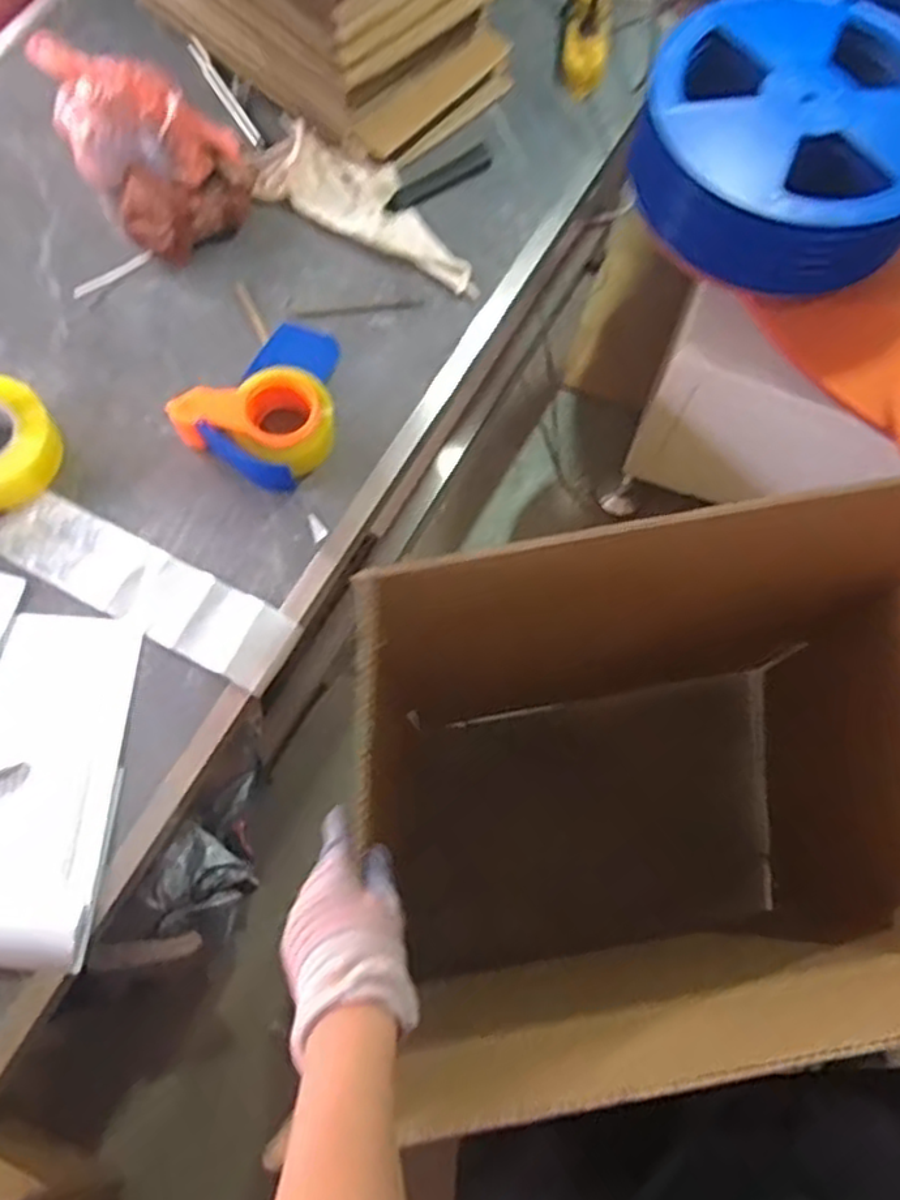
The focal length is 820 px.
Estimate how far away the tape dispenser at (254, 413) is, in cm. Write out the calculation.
Endpoints: (184, 443), (336, 340)
Actual size ≈ 19.4 cm
Apparent size = √((336 − 184)² + (443 − 340)²) = 184 px
Distance = focal length × actual size ÷ apparent size = 820 × 19.4 ÷ 184 = 86.5 cm
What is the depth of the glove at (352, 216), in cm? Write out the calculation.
Endpoints: (254, 160), (470, 264)
Actual size ≈ 27.8 cm
Apparent size = √((470 − 254)² + (264 − 160)²) = 240 px
Distance = focal length × actual size ÷ apparent size = 820 × 27.8 ÷ 240 = 95.0 cm
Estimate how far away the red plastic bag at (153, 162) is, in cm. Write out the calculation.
Endpoints: (41, 31), (203, 245)
Actual size ≈ 30.6 cm
Apparent size = √((203 − 41)² + (245 − 31)²) = 268 px
Distance = focal length × actual size ÷ apparent size = 820 × 30.6 ÷ 268 = 93.6 cm
